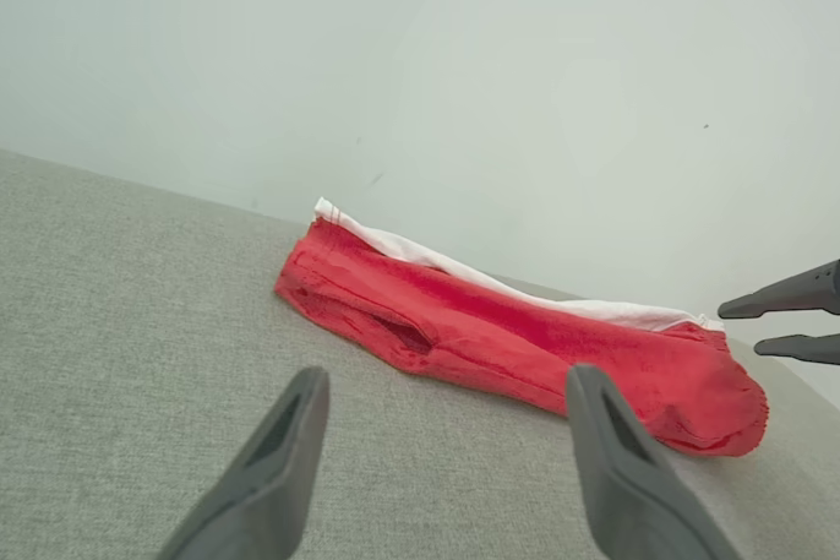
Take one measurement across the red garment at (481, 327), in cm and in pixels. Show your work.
Physical size ≈ 28.2 cm
Opposite edges: (282, 270), (767, 410)
Size in the image = √((767 − 282)² + (410 − 270)²) = 505 px
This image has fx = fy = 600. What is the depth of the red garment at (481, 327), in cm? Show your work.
Distance from the camera = focal length × physical size ÷ size in the image = 600 × 28.2 ÷ 505 = 33.5 cm
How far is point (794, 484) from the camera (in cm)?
37.9
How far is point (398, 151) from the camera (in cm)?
66.8
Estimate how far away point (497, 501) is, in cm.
25.8
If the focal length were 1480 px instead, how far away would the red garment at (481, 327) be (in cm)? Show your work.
Distance from the camera = focal length × physical size ÷ size in the image = 1480 × 28.2 ÷ 505 = 82.6 cm
